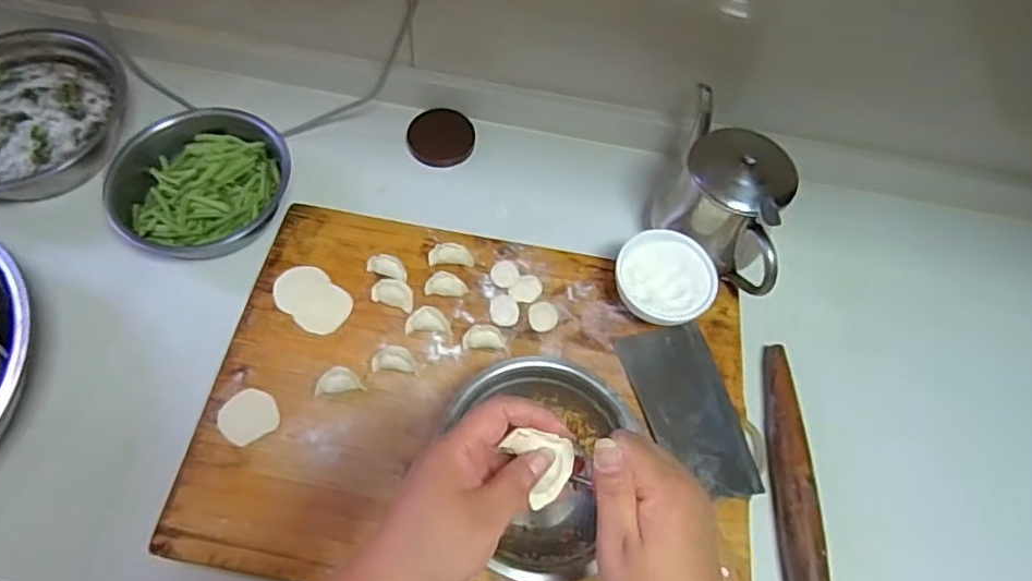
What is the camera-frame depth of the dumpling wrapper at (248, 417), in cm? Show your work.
Opposite edges: (220, 432), (274, 399)
Actual size parallel to the image plane ≈ 5.9 cm
Size in the image = √((274 − 220)² + (432 − 399)²) = 63 px
Focal length ≈ 640 px
Distance from the camera = focal length × actual size / size in the image = 640 × 5.9 / 63 = 59.9 cm
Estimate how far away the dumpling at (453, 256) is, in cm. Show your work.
Opposite edges: (427, 256), (474, 257)
Actual size parallel to the image plane ≈ 5.0 cm
Size in the image = √((474 − 427)² + (257 − 256)²) = 47 px
Distance from the camera = focal length × actual size / size in the image = 640 × 5.0 / 47 = 68.1 cm
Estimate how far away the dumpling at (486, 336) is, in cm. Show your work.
Opposite edges: (461, 338), (505, 341)
Actual size parallel to the image plane ≈ 4.3 cm
Size in the image = √((505 − 461)² + (341 − 338)²) = 44 px
Distance from the camera = focal length × actual size / size in the image = 640 × 4.3 / 44 = 62.5 cm
